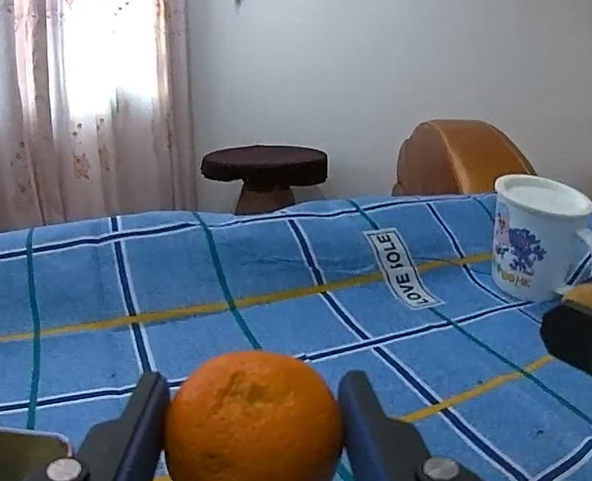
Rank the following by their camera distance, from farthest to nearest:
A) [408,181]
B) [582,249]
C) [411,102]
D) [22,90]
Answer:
[411,102] → [408,181] → [22,90] → [582,249]

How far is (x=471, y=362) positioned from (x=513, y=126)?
2.399m

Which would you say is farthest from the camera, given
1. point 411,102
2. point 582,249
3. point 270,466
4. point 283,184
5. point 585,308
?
point 411,102

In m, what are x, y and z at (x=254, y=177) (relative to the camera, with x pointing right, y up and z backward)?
(-0.187, 0.286, -2.028)

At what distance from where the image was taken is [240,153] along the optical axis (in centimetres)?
222.9

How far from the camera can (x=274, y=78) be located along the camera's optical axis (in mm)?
2412

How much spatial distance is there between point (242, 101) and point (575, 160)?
1974mm

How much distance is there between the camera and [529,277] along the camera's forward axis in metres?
0.374

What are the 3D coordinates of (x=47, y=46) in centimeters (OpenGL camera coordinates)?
(-80.9, 66.8, -124.8)

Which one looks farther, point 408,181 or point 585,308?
point 408,181

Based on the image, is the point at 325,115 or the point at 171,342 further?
the point at 325,115

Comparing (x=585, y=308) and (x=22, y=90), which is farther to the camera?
(x=22, y=90)

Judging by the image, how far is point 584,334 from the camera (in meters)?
0.113

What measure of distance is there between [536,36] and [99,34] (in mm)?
2233

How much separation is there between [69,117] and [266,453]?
168.2 cm

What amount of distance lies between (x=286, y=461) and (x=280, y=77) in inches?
98.79

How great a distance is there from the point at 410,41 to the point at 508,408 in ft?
7.807

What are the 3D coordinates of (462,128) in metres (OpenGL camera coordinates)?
(0.569, 0.382, -1.431)

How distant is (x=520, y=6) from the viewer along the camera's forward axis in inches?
81.17

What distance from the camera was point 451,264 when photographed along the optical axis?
1.391 ft

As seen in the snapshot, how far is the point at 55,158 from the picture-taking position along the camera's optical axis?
1376 mm

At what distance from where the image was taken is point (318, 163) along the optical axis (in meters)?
2.064

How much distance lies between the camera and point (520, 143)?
230.7 centimetres
